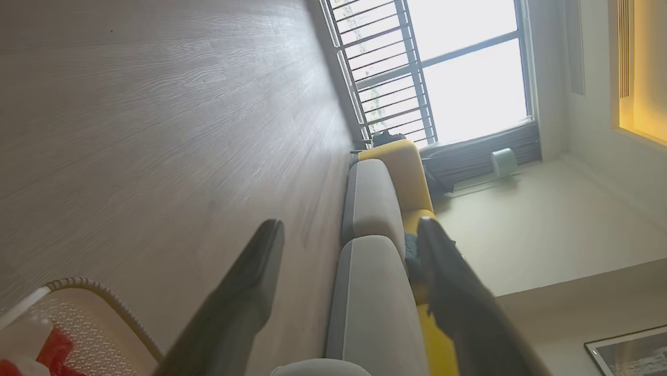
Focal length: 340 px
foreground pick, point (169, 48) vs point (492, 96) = point (169, 48)
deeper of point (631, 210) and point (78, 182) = point (631, 210)
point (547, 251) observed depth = 2.5 m
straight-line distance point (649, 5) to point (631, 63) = 0.4 m
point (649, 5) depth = 2.2 m
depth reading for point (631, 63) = 2.4 m
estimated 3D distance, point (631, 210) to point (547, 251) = 0.8 m
